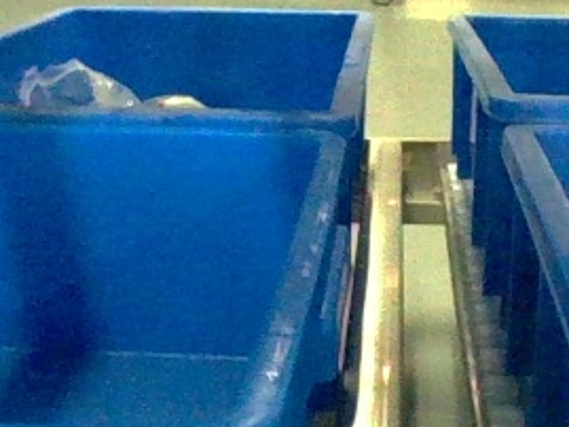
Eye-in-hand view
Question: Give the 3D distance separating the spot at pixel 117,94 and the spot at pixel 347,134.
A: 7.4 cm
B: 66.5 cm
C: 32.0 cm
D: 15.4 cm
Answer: C

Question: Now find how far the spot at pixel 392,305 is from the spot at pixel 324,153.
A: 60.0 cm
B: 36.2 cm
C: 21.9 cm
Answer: C

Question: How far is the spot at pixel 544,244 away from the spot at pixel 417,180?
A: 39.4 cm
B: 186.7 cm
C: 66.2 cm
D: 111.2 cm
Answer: C

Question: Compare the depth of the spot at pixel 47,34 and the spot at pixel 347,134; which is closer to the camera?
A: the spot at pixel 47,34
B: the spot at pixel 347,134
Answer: B

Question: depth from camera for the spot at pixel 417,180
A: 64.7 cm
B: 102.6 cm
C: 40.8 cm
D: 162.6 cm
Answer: B

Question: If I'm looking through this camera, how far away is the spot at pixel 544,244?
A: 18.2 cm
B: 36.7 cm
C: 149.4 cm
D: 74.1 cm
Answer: B

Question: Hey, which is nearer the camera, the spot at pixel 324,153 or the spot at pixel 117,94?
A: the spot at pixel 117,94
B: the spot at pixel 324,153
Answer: B

